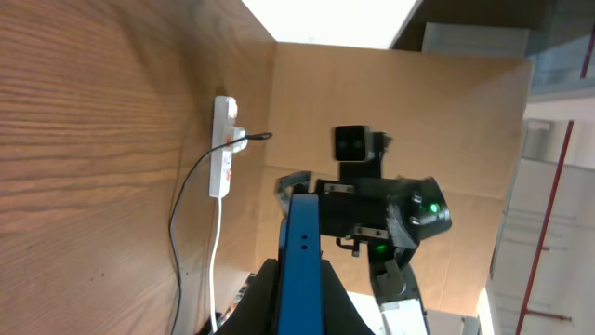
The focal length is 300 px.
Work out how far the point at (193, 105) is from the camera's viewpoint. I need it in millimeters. 512mm
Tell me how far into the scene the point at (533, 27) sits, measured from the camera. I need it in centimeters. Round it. 91cm
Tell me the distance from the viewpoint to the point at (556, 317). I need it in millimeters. 2882mm
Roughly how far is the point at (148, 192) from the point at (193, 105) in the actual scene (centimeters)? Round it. 17cm
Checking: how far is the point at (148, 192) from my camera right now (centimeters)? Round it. 42cm
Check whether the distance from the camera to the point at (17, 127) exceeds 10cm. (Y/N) Y
